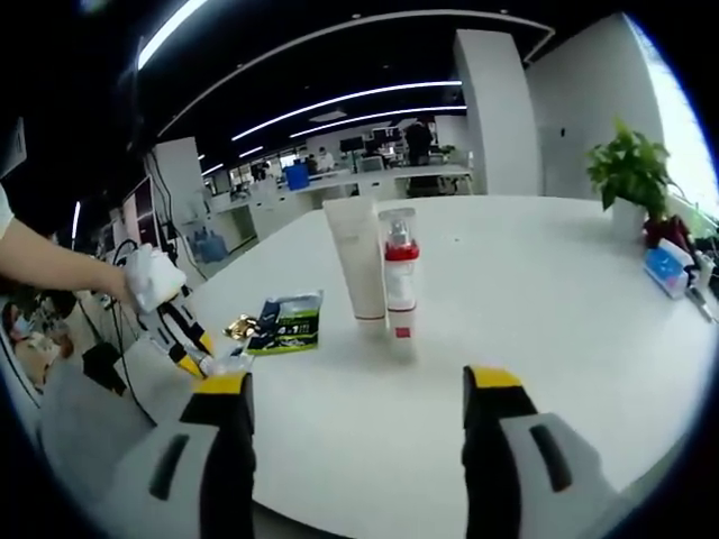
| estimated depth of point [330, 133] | 16.5 feet |
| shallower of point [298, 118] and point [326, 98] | point [326, 98] |
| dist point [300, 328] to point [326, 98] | 16.3 feet |
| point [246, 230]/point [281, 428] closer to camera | point [281, 428] |
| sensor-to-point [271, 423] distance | 0.7 feet |
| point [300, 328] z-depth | 1.2 feet |
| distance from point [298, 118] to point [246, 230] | 9.7 feet |
